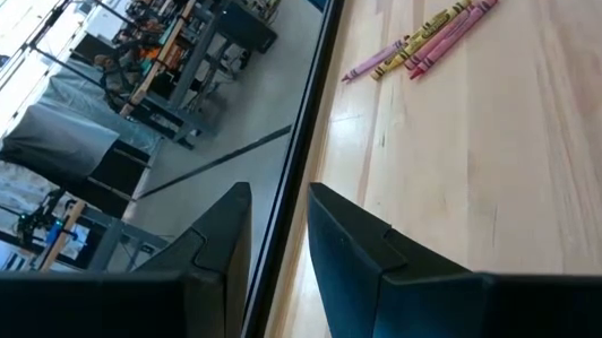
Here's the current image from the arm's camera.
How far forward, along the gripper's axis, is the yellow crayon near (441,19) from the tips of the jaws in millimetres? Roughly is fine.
Approximately 267 mm
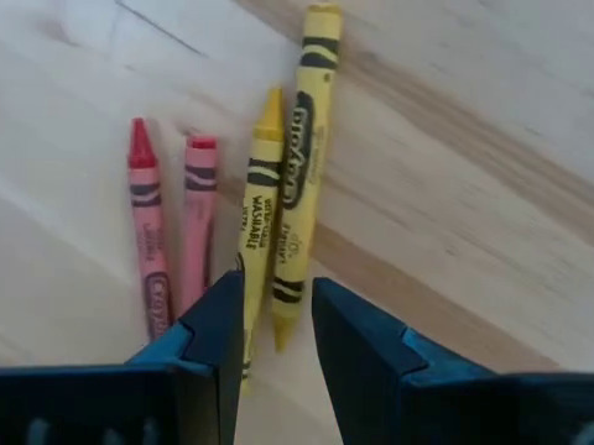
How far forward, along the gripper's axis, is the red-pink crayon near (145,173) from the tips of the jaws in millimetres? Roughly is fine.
Approximately 14 mm
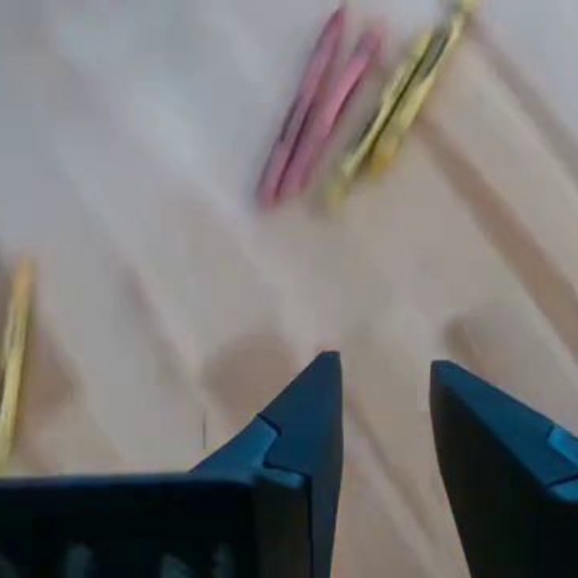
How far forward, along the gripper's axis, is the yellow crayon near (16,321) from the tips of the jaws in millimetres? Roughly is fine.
Approximately 106 mm
